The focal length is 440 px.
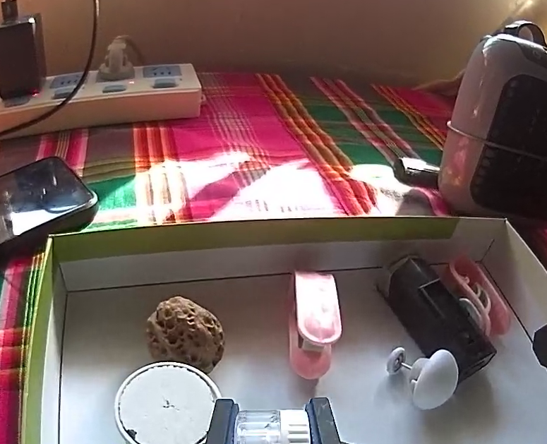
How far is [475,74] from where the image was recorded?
0.805 feet

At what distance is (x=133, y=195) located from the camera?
0.251 metres

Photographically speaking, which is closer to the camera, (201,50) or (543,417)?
(543,417)

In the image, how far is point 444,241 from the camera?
0.226m

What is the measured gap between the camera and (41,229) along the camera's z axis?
8.24 inches

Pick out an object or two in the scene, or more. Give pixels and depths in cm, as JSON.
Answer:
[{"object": "walnut", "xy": [185, 333], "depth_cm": 14.8}, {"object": "white knob", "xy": [432, 378], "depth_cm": 15.4}, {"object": "power strip", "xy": [52, 97], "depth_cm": 31.0}, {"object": "white lid", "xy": [164, 414], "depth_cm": 11.7}, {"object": "pink clip", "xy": [315, 322], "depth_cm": 16.3}, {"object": "black cylinder", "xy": [442, 315], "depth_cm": 18.0}]

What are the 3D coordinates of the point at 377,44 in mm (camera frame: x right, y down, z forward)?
(125, -222, 496)

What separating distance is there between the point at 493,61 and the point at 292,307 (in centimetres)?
19.6

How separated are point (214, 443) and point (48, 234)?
0.559 ft

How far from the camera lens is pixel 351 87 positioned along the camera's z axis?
473 mm

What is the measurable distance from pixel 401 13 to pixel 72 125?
0.391 meters

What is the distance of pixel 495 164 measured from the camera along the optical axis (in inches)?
10.11

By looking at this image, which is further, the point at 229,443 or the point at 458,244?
the point at 458,244

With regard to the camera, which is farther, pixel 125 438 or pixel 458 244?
pixel 458 244

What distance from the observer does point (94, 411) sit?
142mm

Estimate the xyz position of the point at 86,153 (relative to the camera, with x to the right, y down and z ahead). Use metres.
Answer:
(-0.133, -0.053, 0.291)

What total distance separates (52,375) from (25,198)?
0.417ft

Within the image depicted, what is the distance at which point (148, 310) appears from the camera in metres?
0.184
